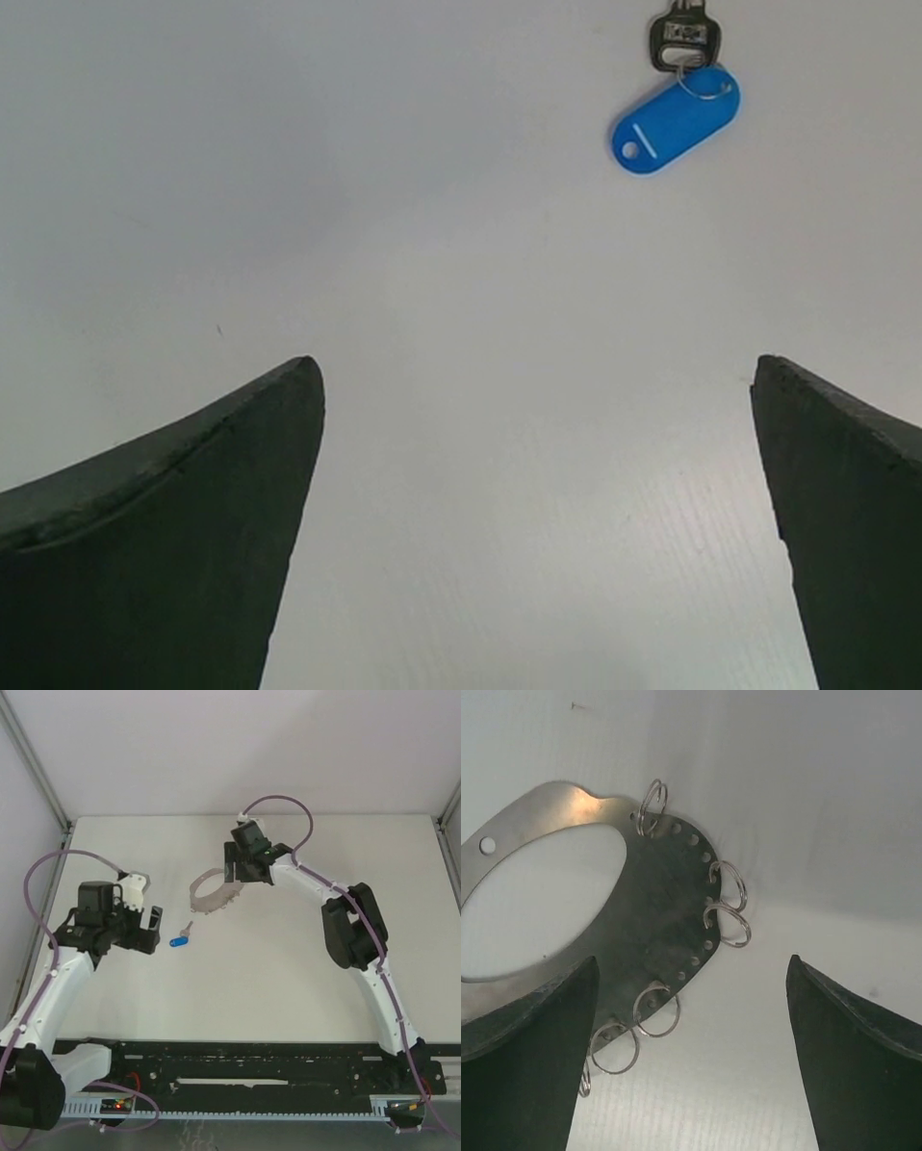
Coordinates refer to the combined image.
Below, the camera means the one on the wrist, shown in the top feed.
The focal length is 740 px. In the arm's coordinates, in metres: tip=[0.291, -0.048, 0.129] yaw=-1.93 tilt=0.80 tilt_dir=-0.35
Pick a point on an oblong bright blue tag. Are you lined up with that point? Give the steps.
Oblong bright blue tag: at (674, 123)
Going straight down, the gripper lands at: (546, 304)
Offset right in the picture ≈ 0.046 m
Offset up in the picture ≈ 0.064 m
Picture right, in the arm's axes = (cos(yaw), sin(yaw)) = (cos(-1.93), sin(-1.93)) = (-0.352, -0.936)
Picture up, in the arm's axes = (-sin(yaw), cos(yaw)) = (0.936, -0.352)
Move = offset right · picture right + offset up · picture up = 0.046 · (-0.352, -0.936) + 0.064 · (0.936, -0.352) = (0.044, -0.066) m
Target = tip + move = (0.291, -0.048) + (0.044, -0.066) = (0.335, -0.114) m
Length of the move = √(0.044² + (-0.066)²) = 0.079 m
Lined up (within 0.02 m)? 0.079 ≥ 0.02, so no
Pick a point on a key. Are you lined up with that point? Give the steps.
Key: at (683, 27)
Going straight down, the gripper lands at: (546, 304)
Offset right in the picture ≈ 0.050 m
Offset up in the picture ≈ 0.098 m
Picture right, in the arm's axes = (cos(yaw), sin(yaw)) = (cos(-1.93), sin(-1.93)) = (-0.352, -0.936)
Picture up, in the arm's axes = (-sin(yaw), cos(yaw)) = (0.936, -0.352)
Move = offset right · picture right + offset up · picture up = 0.050 · (-0.352, -0.936) + 0.098 · (0.936, -0.352) = (0.074, -0.081) m
Target = tip + move = (0.291, -0.048) + (0.074, -0.081) = (0.365, -0.129) m
Length of the move = √(0.074² + (-0.081)²) = 0.110 m
Lined up (within 0.02 m)? 0.110 ≥ 0.02, so no
